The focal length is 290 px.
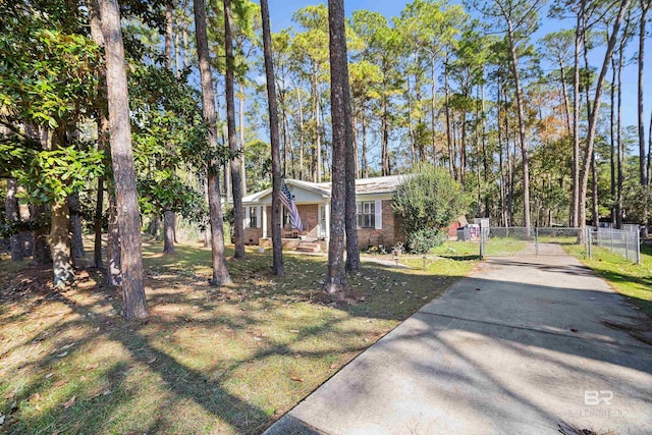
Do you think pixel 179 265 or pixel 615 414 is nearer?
pixel 615 414

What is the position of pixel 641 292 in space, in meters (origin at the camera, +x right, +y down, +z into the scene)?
(6.02, 1.44, 5.55)

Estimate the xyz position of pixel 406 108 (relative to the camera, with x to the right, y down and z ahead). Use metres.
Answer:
(6.75, -9.09, 24.23)

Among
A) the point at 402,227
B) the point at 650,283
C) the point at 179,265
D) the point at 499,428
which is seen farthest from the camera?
the point at 402,227

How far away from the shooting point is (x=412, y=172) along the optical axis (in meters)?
13.4

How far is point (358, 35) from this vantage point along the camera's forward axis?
70.9ft

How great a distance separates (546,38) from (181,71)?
2607 centimetres

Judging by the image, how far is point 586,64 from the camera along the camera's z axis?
67.1ft

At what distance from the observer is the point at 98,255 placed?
7602 millimetres

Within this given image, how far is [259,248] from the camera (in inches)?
574

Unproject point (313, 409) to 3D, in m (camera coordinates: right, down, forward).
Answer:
(-0.10, 1.52, 2.30)

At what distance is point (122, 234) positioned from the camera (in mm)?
3922

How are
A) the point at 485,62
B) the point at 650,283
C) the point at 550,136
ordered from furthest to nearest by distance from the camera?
the point at 550,136
the point at 485,62
the point at 650,283

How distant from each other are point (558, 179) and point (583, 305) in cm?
3365

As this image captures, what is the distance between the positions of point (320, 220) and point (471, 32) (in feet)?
58.2

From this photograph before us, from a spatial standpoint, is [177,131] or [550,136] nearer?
[177,131]

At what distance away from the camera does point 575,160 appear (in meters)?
15.7

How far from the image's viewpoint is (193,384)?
2.68 metres

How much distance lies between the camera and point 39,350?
3.45 metres

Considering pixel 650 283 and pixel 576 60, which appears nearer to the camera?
pixel 650 283

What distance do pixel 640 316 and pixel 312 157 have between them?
28.4m

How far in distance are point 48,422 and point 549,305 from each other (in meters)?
6.45

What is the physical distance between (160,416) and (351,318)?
2.78 m
